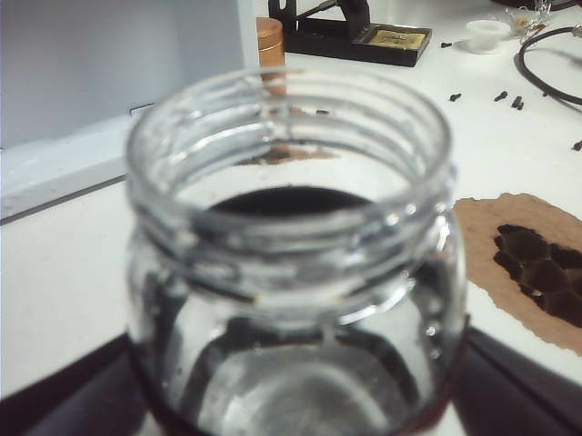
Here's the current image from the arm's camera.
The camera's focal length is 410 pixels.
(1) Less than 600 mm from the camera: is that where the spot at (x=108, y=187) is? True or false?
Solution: True.
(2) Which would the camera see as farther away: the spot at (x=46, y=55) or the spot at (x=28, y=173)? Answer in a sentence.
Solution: The more distant is the spot at (x=28, y=173).
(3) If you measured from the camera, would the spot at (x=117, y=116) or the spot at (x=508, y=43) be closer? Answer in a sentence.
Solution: The nearer one is the spot at (x=117, y=116).
